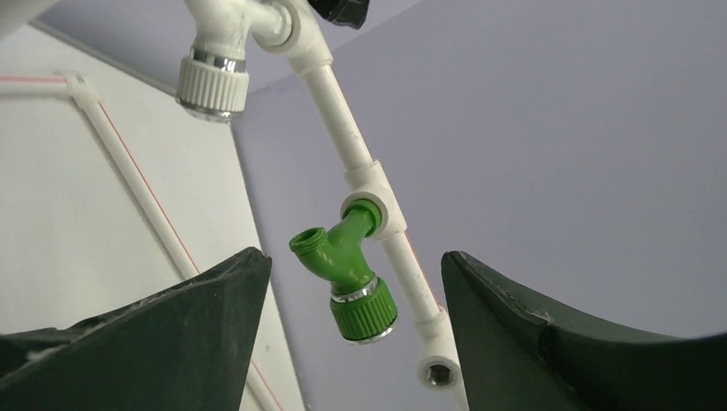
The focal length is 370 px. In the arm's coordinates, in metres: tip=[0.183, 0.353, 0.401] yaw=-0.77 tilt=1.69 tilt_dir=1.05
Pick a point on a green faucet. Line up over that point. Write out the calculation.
Green faucet: at (329, 253)
Where the gripper would land: left of the image
Error right in the image: about 0.024 m
Error up in the image: about 0.034 m
Image right, in the arm's axes = (cos(yaw), sin(yaw)) = (cos(-0.77), sin(-0.77)) = (0.718, -0.696)
Image up, in the arm's axes = (-sin(yaw), cos(yaw)) = (0.696, 0.718)
Move = error right * image right + error up * image up = 0.024 * (0.718, -0.696) + 0.034 * (0.696, 0.718) = (0.041, 0.008) m
Target = tip + move = (0.183, 0.353) + (0.041, 0.008) = (0.224, 0.361) m
Length of the move = sqrt(0.041^2 + 0.008^2) = 0.042 m
Lined up before moving (within 0.02 m)? 0.042 >= 0.02, so no
